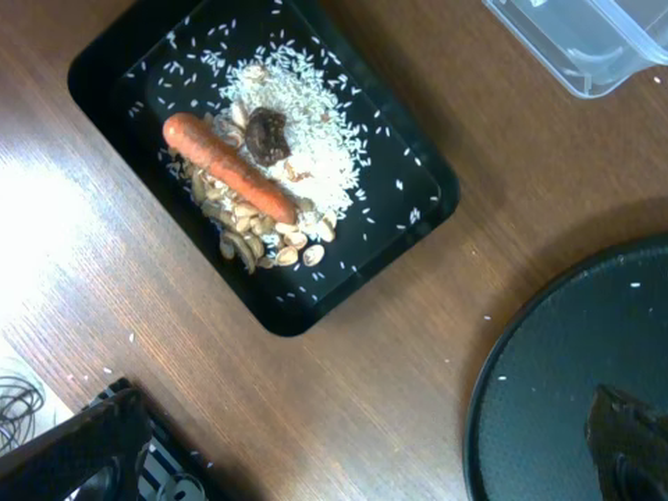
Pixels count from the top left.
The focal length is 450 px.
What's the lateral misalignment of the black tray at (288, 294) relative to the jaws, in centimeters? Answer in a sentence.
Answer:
To be in line with the black tray at (288, 294), the fingertips should slide 7.0 centimeters to the left.
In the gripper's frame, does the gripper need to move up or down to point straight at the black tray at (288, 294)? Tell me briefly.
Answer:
Go down.
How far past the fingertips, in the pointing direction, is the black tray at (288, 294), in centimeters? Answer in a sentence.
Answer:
In the pointing direction, the distance still to close between the jaws and the black tray at (288, 294) is 25.8 centimeters.
